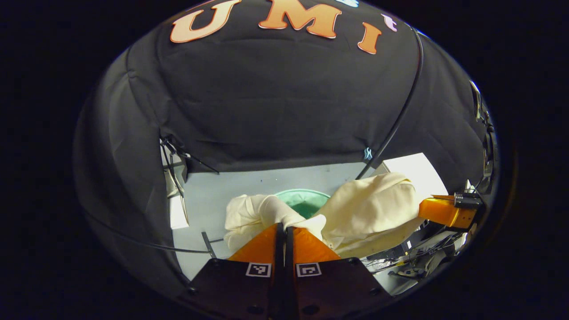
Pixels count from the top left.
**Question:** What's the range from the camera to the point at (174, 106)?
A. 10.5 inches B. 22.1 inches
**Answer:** B.

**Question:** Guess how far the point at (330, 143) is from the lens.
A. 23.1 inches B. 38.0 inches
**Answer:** B.

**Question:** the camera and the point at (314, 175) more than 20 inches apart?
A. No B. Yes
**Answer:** B.

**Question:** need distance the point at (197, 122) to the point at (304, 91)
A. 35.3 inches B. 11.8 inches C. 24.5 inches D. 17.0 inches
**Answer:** C.

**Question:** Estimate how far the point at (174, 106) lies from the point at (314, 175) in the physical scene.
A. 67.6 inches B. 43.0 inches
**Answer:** B.

